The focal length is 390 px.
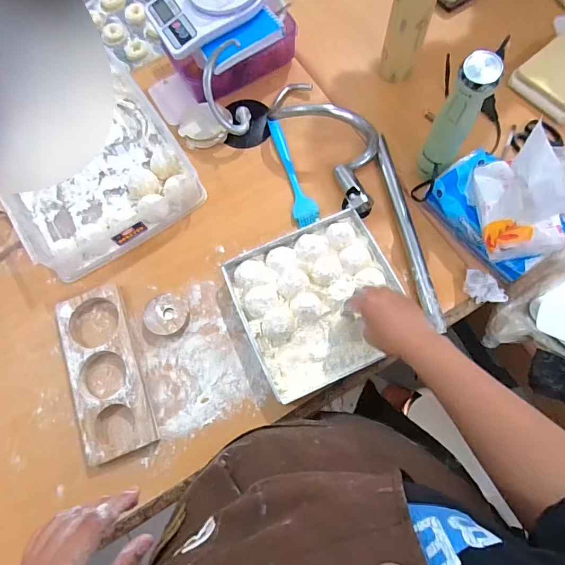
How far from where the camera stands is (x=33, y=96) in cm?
123.8

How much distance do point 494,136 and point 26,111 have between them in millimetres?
1337

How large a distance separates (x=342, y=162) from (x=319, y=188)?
0.185ft

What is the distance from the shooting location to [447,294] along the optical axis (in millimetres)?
599

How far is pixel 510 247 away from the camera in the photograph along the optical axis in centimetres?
51.9

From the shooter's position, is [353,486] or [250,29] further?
[250,29]

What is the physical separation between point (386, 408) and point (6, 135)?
132.7 centimetres

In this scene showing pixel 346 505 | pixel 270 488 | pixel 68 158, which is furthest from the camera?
pixel 68 158

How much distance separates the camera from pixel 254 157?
0.695 metres

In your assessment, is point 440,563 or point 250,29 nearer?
point 440,563

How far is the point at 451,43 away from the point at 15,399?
3.185 ft

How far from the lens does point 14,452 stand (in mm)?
558

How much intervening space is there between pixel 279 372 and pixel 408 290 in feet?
0.758

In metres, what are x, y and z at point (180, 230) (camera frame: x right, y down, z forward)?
(-0.172, -0.087, 0.664)

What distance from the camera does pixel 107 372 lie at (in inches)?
23.23

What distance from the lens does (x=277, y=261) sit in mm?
601

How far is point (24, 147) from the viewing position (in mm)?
1247

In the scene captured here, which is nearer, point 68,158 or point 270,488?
point 270,488

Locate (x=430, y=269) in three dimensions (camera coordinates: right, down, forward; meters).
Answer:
(0.231, -0.020, 0.616)

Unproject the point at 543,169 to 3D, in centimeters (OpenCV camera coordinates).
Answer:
(29.1, -12.6, 43.8)

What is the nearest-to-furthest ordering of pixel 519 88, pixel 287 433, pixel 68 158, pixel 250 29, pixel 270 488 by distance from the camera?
pixel 270 488 < pixel 287 433 < pixel 250 29 < pixel 519 88 < pixel 68 158

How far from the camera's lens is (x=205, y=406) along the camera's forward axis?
1.861ft

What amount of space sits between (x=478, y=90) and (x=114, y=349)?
1.963ft
